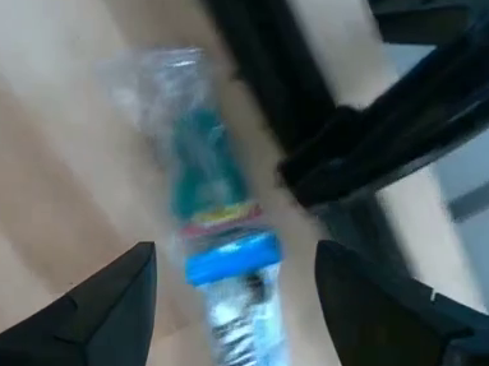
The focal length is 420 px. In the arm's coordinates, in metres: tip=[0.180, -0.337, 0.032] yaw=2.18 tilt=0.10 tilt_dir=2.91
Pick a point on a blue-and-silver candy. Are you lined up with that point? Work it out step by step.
Blue-and-silver candy: pixel (221, 258)
Where the gripper would land: (228, 216)
Offset right in the picture: about -0.003 m
Offset up in the picture: about -0.014 m
Picture right, in the arm's axes = (cos(yaw), sin(yaw)) = (cos(2.18), sin(2.18)) = (-0.572, 0.820)
Picture up, in the arm's axes = (-sin(yaw), cos(yaw)) = (-0.820, -0.572)
Move = offset right * picture right + offset up * picture up = -0.003 * (-0.572, 0.820) + (-0.014) * (-0.820, -0.572) = (0.013, 0.006) m
Goal = tip + move = (0.180, -0.337) + (0.013, 0.006) = (0.193, -0.331) m
Length of the move = sqrt(0.013^2 + 0.006^2) = 0.014 m
Lined up (within 0.02 m)? 0.014 < 0.02, so yes
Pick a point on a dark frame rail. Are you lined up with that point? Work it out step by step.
Dark frame rail: pixel (299, 98)
Where the gripper would land: (228, 216)
Offset right in the picture: about 0.019 m
Offset up in the picture: about 0.039 m
Picture right, in the arm's axes = (cos(yaw), sin(yaw)) = (cos(2.18), sin(2.18)) = (-0.572, 0.820)
Picture up, in the arm's axes = (-sin(yaw), cos(yaw)) = (-0.820, -0.572)
Move = offset right * picture right + offset up * picture up = 0.019 * (-0.572, 0.820) + 0.039 * (-0.820, -0.572) = (-0.043, -0.007) m
Goal = tip + move = (0.180, -0.337) + (-0.043, -0.007) = (0.137, -0.344) m
Length of the move = sqrt((-0.043)^2 + (-0.007)^2) = 0.044 m
Lined up (within 0.02 m)? 0.044 >= 0.02, so no
